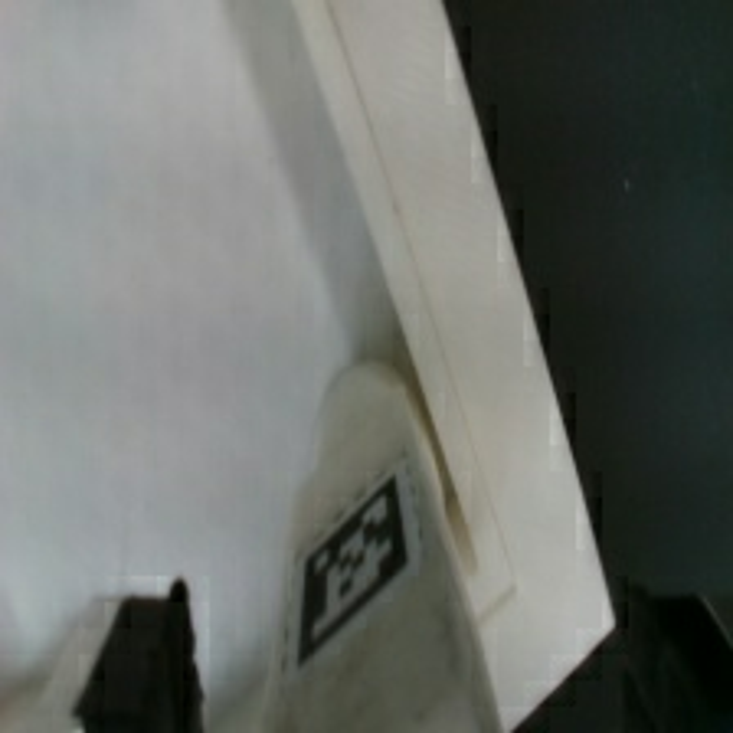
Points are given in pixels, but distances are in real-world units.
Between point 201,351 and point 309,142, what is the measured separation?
0.045 meters

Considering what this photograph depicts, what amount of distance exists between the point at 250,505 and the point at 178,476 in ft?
0.069

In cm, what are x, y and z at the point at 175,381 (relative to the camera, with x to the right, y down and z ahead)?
(-5.5, 0.3, 14.5)

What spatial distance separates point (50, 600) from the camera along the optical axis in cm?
15.2

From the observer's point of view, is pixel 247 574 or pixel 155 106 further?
pixel 247 574

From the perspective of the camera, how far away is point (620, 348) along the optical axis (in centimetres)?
15.5

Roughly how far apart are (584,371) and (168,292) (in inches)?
4.75

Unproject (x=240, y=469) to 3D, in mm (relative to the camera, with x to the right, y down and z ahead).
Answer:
(-38, 18, 151)

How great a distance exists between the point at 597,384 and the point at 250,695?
0.388 ft

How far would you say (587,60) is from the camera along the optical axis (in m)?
0.142

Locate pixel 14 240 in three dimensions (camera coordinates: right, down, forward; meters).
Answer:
(-0.094, -0.018, 0.137)

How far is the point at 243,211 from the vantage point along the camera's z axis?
14.0cm

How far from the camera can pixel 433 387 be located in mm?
122

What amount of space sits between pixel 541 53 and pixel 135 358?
0.121m

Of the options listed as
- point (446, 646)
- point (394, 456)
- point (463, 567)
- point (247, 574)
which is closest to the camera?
point (446, 646)

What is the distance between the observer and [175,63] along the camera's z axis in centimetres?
13.3

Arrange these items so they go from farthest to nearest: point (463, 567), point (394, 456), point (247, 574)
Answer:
point (247, 574) > point (463, 567) > point (394, 456)

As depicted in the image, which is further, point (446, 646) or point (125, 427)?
point (125, 427)

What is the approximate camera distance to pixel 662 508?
16.4cm

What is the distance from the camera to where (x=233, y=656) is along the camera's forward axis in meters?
0.159

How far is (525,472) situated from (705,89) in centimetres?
8.3

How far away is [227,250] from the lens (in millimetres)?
141

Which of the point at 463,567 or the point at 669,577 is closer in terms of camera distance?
the point at 463,567
